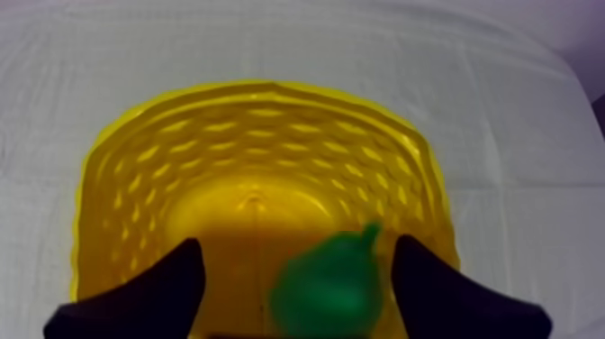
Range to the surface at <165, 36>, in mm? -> 289mm.
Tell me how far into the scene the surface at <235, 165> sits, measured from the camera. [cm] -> 23.6cm.
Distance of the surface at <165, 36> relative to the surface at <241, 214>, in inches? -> 7.3in.
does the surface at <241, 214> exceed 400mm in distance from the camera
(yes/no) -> No.
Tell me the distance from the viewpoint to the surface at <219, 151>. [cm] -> 21.5cm.
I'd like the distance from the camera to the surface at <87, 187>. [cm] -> 13.4cm.
